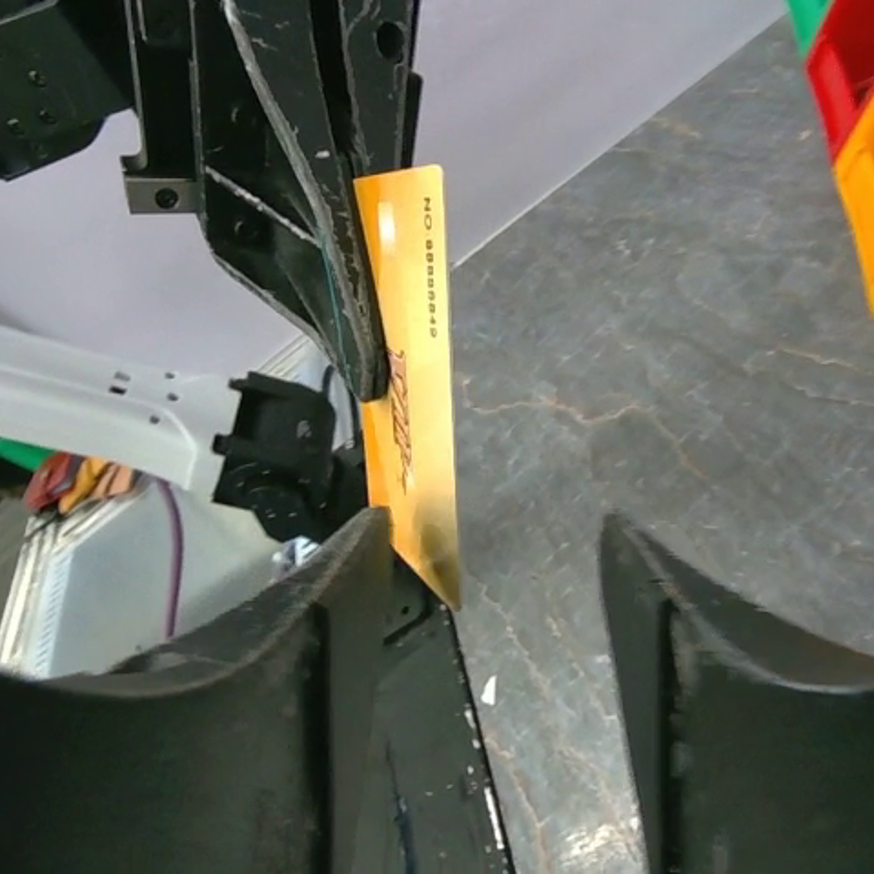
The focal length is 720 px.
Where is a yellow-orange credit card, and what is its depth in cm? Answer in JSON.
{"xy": [403, 204], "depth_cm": 13.5}
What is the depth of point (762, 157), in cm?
52.3
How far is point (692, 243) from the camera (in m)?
0.518
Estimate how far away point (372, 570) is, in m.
0.122
